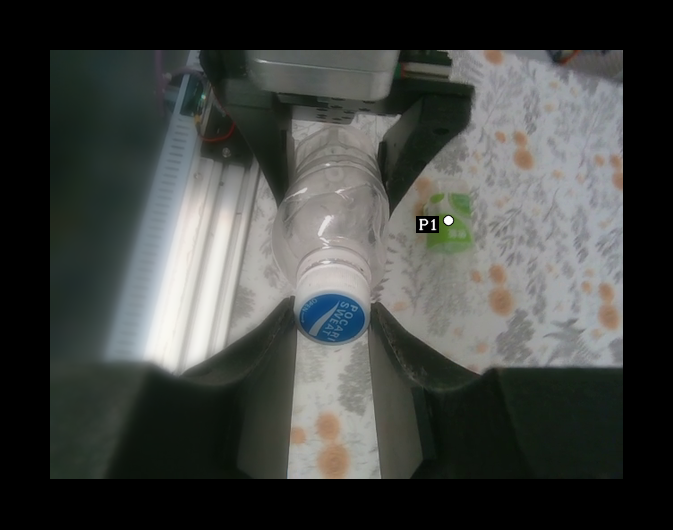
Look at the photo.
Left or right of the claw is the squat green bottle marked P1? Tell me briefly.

Confirmed: right.

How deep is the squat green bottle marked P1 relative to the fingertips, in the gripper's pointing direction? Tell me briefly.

Looks like 27.3 centimetres.

